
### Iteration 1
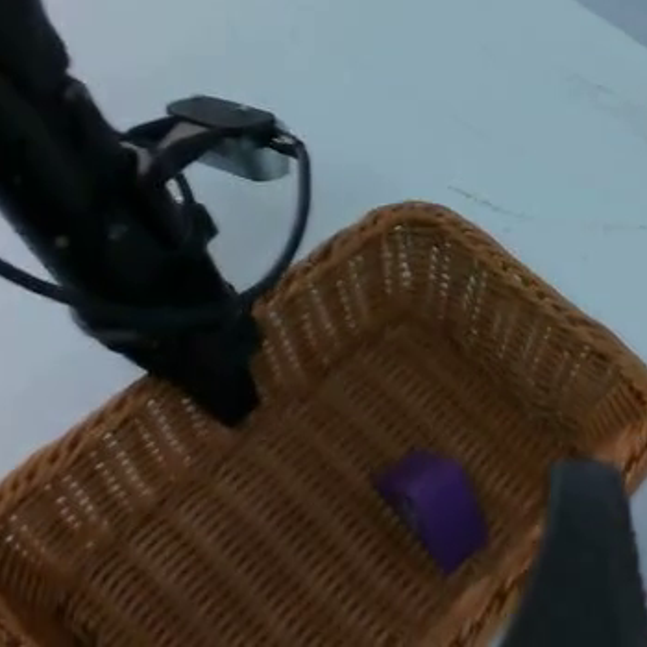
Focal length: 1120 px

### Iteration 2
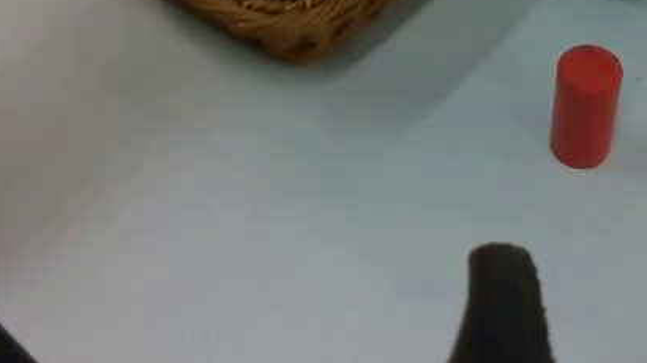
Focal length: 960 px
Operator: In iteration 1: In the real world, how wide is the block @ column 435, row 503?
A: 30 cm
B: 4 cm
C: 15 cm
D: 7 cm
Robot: B: 4 cm
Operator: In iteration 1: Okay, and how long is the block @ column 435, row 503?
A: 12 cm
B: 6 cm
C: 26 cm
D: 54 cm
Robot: B: 6 cm
